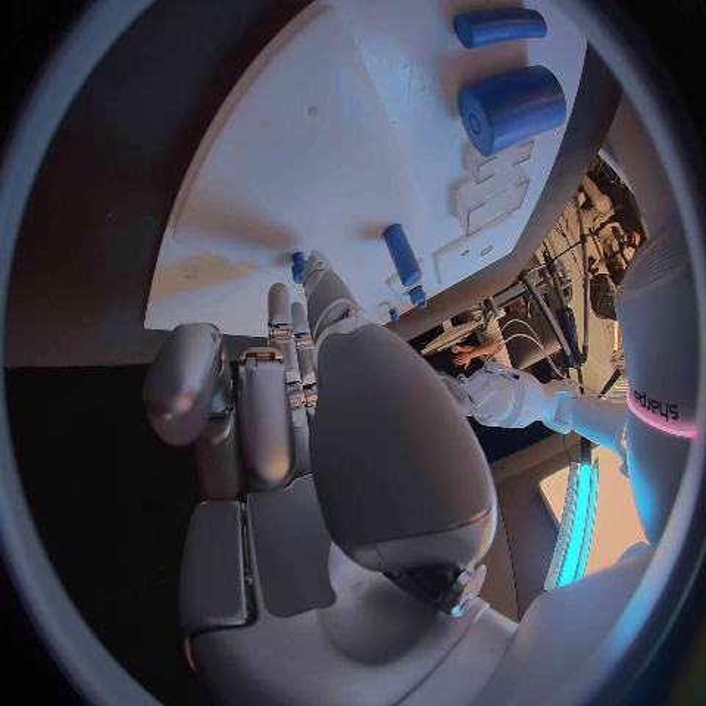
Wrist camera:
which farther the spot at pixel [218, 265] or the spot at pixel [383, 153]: The spot at pixel [218, 265].
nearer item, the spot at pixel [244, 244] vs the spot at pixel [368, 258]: The spot at pixel [244, 244].
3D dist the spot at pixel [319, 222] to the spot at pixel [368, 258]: 7.1 centimeters.
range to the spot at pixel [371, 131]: 7.8 centimeters.
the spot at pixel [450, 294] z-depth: 41.7 centimeters.
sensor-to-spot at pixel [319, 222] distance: 12.4 centimeters.
